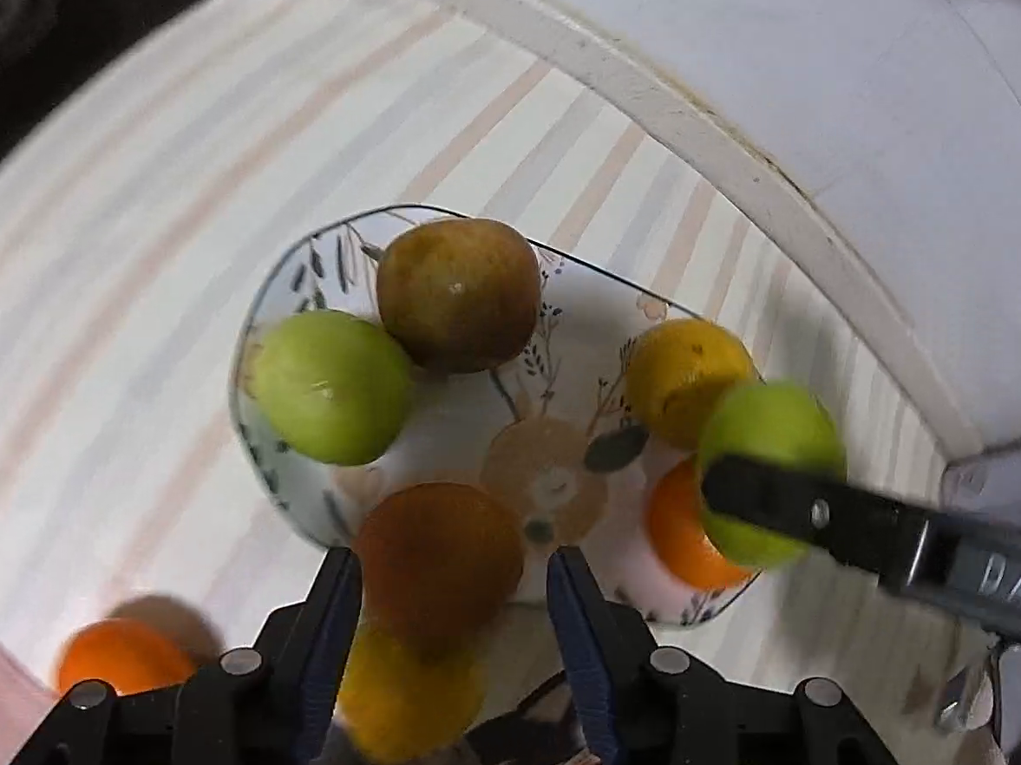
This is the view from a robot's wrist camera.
Given that the green fruit seen at (329, 376) won't move, must the orange seen at (676, 533) go left or right to reach it?
left
Moving the plate seen at (541, 431) horizontally to reach the green fruit seen at (329, 376): right or left?
left
To place the green fruit seen at (329, 376) at the orange seen at (676, 533), would a person move it down or up in the picture?
down
Is the width of the green fruit seen at (329, 376) over 40 millimetres? Write 1 for yes and 0 for no.
1
